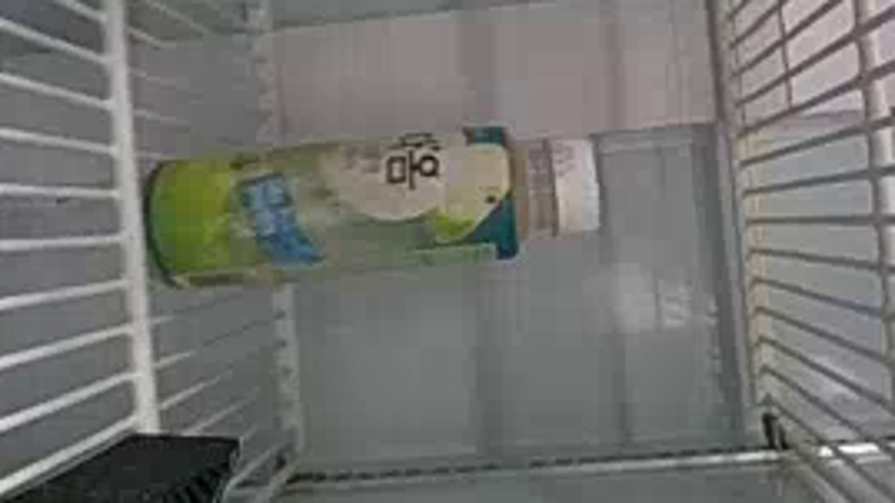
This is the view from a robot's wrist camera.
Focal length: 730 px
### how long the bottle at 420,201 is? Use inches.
6.9 in

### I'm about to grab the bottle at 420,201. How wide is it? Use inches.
1.9 in

